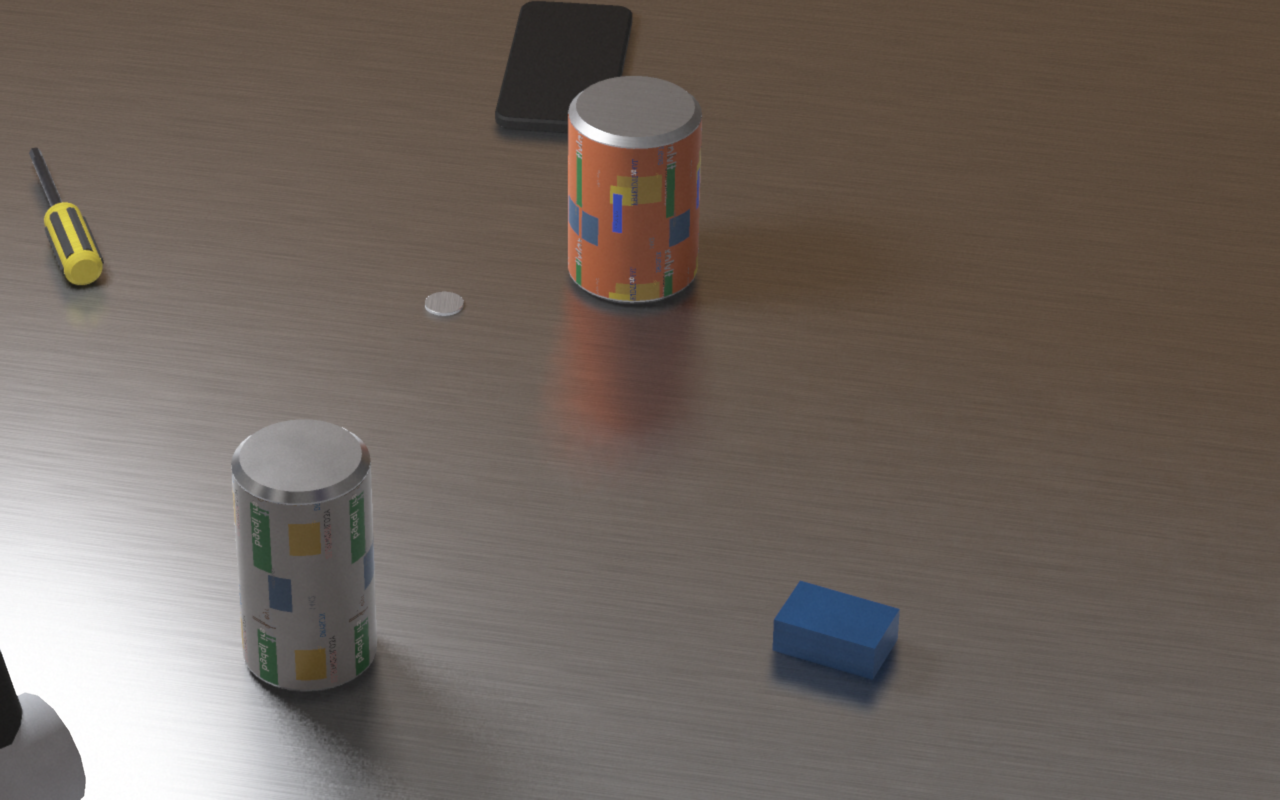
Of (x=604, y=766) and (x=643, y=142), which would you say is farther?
(x=643, y=142)

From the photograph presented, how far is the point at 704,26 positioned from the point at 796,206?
218mm

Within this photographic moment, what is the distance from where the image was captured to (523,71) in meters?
2.26

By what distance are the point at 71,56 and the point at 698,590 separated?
65.2 centimetres

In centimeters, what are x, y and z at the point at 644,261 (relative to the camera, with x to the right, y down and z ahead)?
(0.3, -7.7, 204.2)

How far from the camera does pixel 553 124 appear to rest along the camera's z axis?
220.9cm

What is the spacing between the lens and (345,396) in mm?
1985

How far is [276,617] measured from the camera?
1753mm

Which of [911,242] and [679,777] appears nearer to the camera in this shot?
[679,777]

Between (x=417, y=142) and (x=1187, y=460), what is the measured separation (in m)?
0.53

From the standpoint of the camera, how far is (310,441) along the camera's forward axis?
1.74 m

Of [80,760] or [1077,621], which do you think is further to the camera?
[1077,621]

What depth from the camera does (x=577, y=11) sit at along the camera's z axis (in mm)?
2318

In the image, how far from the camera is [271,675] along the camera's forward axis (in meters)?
1.78

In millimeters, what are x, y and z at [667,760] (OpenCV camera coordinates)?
(13, 172, 1745)

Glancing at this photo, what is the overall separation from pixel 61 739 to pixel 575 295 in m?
0.58

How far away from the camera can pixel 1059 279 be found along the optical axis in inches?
82.28

